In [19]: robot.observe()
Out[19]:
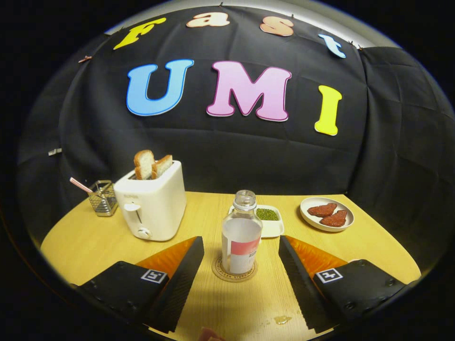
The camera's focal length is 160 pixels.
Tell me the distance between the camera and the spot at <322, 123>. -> Its depth is about 632 millimeters.
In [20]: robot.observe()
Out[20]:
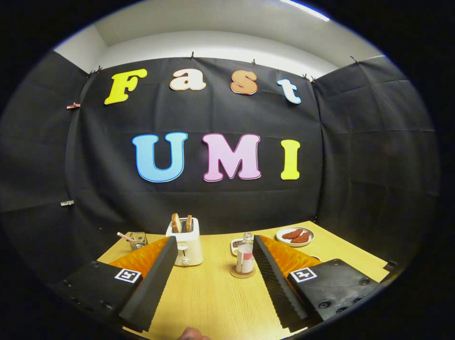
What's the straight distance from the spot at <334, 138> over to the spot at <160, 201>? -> I'd say 1346 millimeters.
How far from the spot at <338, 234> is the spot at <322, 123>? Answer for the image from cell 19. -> About 600 millimeters apart.
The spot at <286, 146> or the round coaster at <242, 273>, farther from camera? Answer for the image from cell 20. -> The spot at <286, 146> is further.
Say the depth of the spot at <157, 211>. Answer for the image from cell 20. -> Depth: 775 millimeters.
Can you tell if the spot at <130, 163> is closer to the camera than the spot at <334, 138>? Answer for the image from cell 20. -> yes
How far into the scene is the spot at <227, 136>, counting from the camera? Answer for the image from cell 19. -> Approximately 619 millimeters.
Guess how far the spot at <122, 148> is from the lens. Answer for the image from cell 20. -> That's 726 millimeters.
